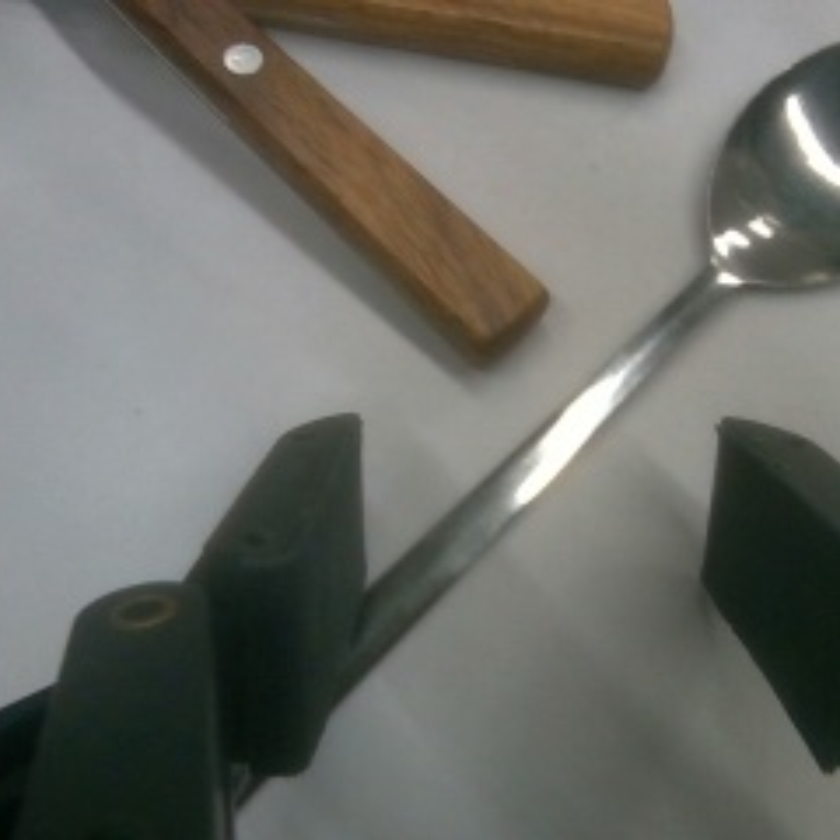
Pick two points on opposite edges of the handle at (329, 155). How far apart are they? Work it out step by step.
Physical span ≈ 1.4 cm
Endpoints: (299, 187), (360, 124)
Span in the image = √((360 - 299)² + (187 - 124)²) = 88 px
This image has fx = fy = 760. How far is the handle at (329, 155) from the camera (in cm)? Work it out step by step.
Depth = focal length × physical span / span in the image = 760 × 1.4 / 88 = 12.1 cm
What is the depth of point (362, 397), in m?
0.117
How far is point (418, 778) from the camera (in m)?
0.098
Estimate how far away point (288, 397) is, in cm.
11.7
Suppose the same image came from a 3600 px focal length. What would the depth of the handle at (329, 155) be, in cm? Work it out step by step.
Depth = focal length × physical span / span in the image = 3600 × 1.4 / 88 = 57.3 cm
